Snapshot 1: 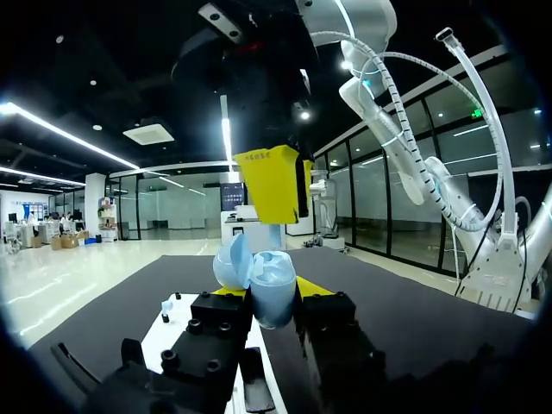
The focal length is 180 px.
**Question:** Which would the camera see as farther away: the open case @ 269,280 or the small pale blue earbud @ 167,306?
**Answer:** The small pale blue earbud.

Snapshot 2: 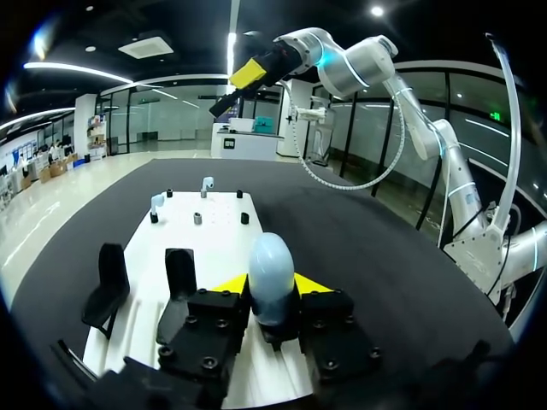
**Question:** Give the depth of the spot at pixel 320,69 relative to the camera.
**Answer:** About 0.31 m.

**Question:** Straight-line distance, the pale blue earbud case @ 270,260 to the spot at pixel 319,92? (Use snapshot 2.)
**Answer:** About 4.55 m.

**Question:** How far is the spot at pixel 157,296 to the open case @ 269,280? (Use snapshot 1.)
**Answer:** About 0.33 m.

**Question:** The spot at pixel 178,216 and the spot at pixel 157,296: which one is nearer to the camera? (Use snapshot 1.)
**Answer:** The spot at pixel 157,296.

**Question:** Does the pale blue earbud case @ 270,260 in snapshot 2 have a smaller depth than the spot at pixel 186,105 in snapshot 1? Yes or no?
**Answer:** Yes.

